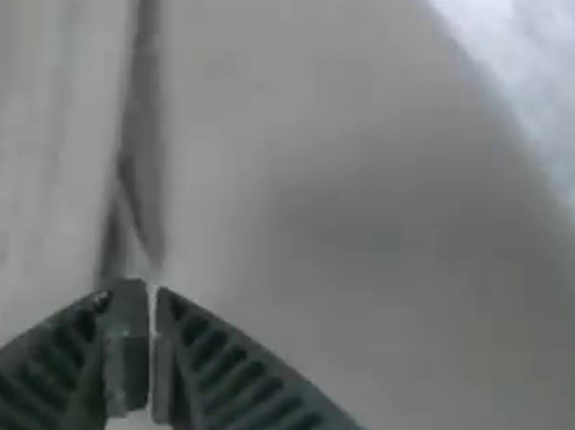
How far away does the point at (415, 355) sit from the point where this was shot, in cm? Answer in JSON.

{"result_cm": 18.8}

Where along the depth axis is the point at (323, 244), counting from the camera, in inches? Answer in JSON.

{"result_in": 7.0}

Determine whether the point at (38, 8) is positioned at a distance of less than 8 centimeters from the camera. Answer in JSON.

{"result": false}

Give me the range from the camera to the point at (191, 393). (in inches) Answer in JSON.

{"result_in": 4.2}

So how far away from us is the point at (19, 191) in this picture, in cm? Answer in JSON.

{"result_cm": 15.9}

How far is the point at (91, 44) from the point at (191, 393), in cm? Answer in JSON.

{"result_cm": 7.7}

